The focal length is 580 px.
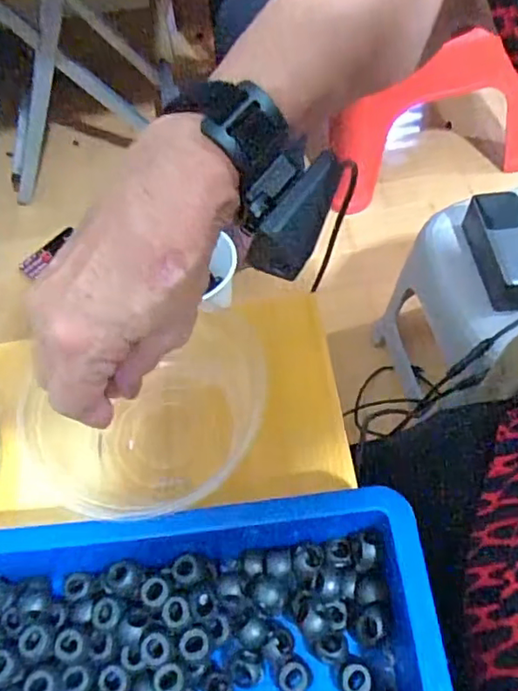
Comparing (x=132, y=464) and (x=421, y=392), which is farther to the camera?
(x=421, y=392)

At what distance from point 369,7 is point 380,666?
0.325 m

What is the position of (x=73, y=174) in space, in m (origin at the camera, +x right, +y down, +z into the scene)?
(-0.432, -0.399, 1.348)

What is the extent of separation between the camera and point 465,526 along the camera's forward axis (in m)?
0.385

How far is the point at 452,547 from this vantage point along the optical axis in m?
0.389

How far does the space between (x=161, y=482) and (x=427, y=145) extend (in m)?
1.049

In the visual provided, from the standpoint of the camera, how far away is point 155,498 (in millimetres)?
355

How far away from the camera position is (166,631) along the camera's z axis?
0.294m

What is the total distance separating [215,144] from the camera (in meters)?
0.260

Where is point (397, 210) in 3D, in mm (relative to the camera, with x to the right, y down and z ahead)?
(284, -277, 1169)

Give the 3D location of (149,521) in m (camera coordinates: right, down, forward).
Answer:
(-0.053, 0.086, 0.287)

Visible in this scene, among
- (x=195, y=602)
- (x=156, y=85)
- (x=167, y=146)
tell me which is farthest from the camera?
(x=156, y=85)

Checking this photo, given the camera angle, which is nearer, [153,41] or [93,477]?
[93,477]

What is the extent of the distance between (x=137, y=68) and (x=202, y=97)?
196 mm

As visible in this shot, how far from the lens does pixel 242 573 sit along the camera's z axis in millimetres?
310

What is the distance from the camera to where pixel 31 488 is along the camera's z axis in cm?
36.7

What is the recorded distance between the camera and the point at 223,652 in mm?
298

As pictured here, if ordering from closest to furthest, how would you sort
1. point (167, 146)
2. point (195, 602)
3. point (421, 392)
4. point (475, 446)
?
1. point (167, 146)
2. point (195, 602)
3. point (475, 446)
4. point (421, 392)

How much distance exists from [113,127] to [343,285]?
0.711 metres

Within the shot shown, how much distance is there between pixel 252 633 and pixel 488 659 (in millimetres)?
136

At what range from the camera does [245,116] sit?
0.266 meters

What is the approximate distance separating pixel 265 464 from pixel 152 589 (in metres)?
0.096

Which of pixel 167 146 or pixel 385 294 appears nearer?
pixel 167 146
